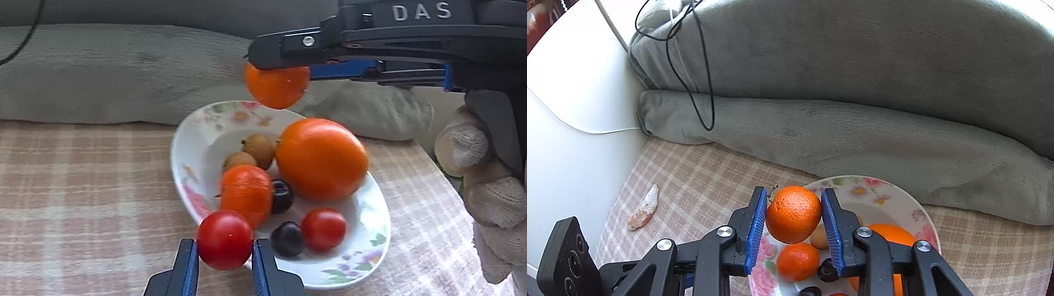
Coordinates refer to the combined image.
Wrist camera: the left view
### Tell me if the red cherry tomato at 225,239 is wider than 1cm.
Yes.

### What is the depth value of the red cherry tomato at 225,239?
Along the camera's viewing axis, the red cherry tomato at 225,239 is 11.2cm out.

